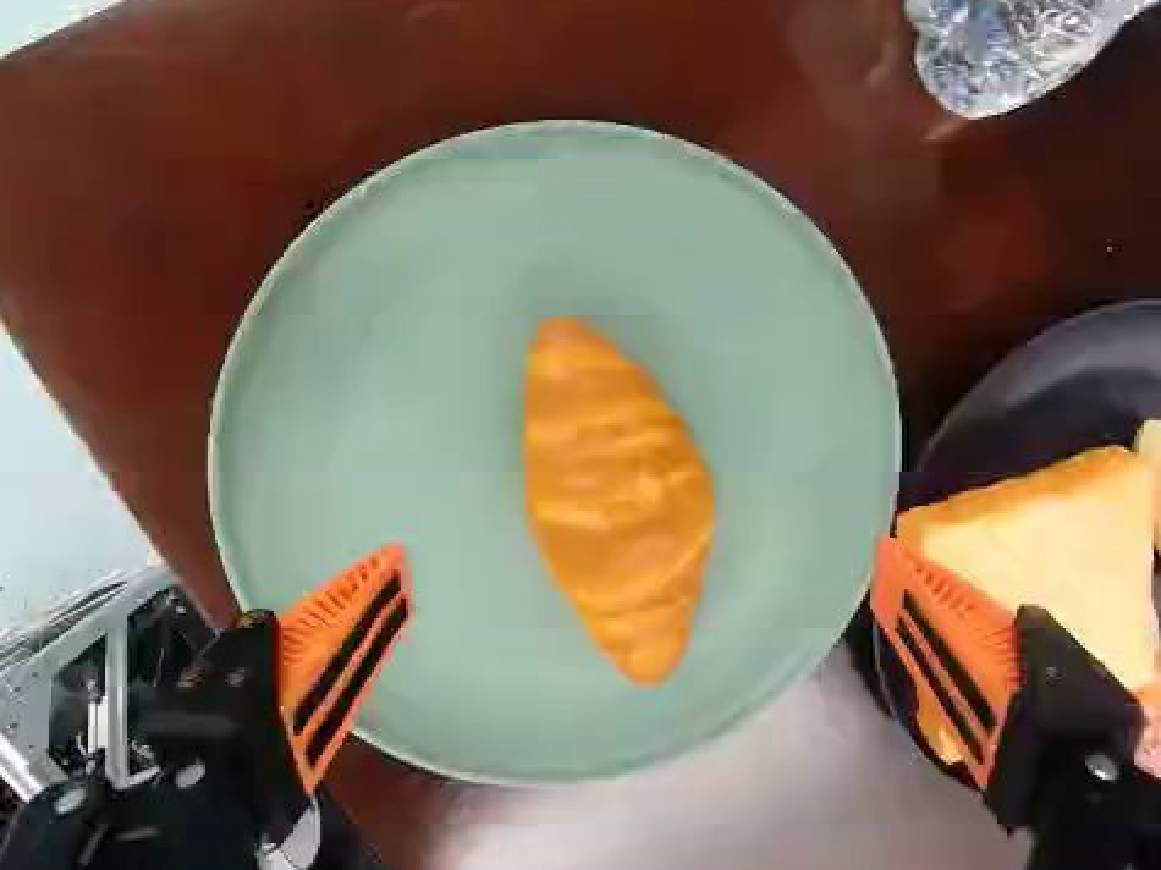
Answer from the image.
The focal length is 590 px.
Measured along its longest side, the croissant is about 5 inches.
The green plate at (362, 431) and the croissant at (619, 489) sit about 4 inches from each other.
